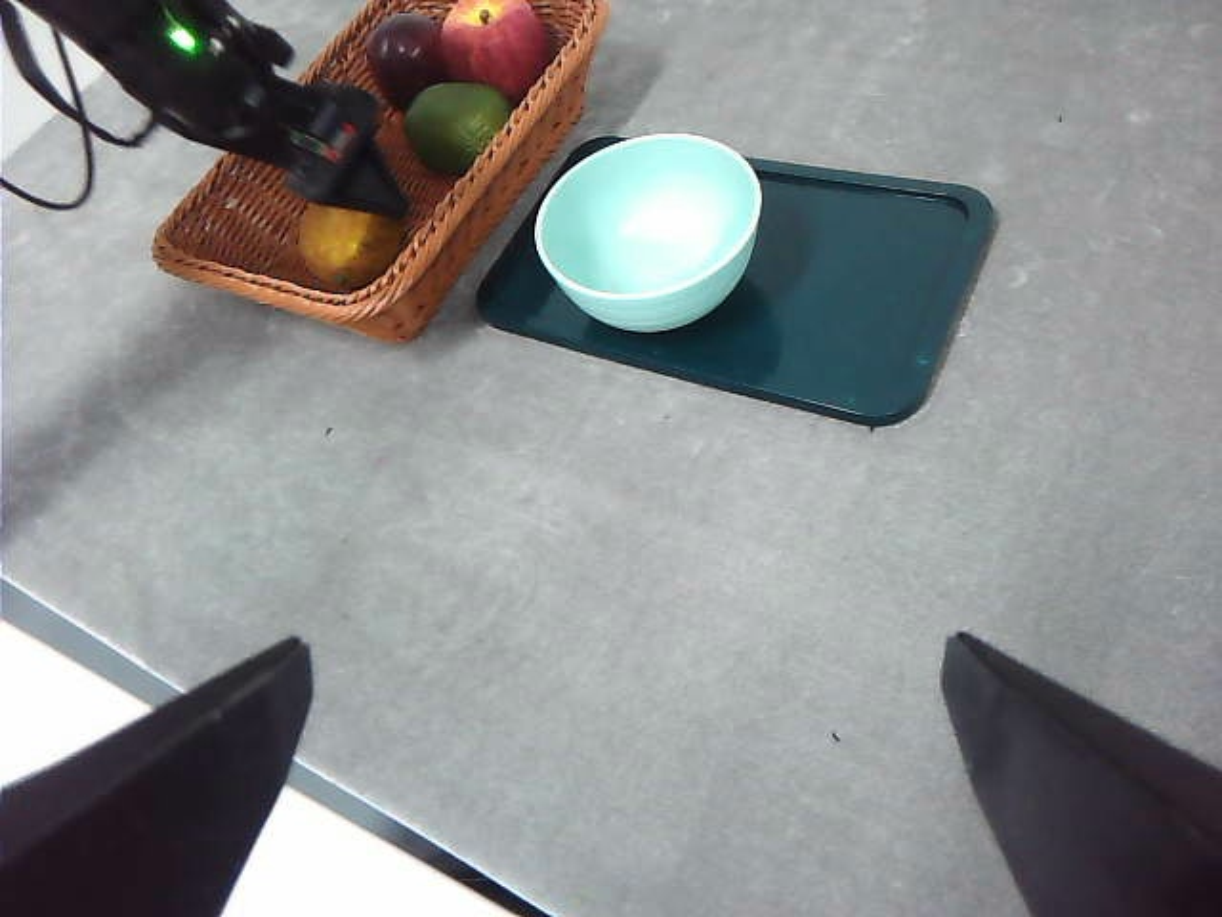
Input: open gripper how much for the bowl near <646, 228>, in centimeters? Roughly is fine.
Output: 12 cm.
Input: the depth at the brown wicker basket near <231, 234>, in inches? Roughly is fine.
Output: 22 in.
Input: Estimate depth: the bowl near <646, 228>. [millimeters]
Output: 504 mm.
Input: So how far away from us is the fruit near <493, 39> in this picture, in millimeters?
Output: 547 mm.
